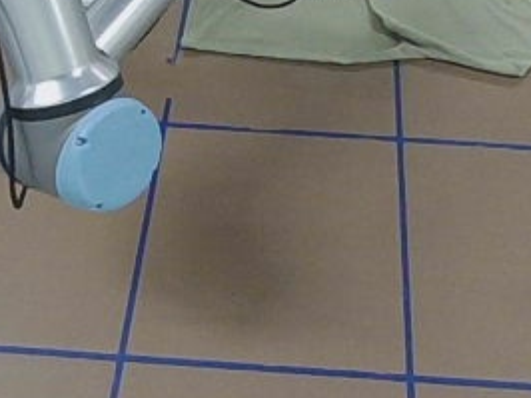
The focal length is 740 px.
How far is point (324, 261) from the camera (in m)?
1.10
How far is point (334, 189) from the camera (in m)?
1.18
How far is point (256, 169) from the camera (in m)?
1.20
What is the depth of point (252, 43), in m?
1.34
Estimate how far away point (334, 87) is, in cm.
130.0
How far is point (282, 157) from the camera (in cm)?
121.7
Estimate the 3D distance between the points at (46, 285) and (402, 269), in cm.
52.6
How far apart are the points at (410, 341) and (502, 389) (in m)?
0.14
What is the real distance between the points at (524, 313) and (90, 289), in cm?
62.9
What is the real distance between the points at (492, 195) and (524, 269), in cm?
13.4
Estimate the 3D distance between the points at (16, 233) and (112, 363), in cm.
26.5
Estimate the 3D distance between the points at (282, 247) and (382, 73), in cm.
39.4
